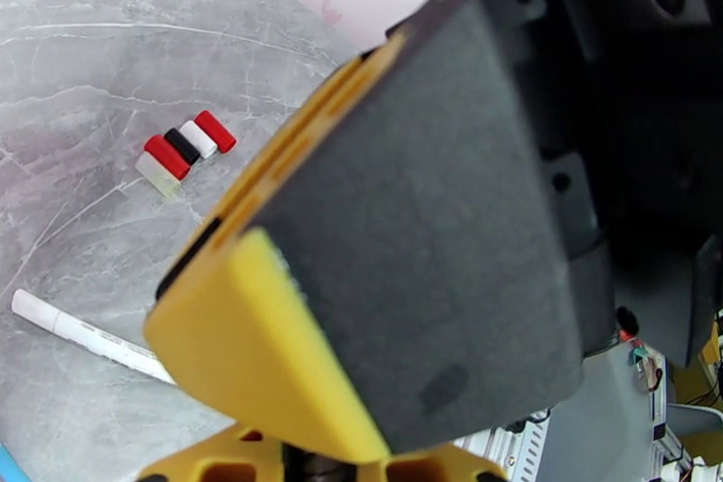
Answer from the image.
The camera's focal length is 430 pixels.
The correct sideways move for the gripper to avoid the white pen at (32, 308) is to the right.
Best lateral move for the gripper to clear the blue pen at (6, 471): right.
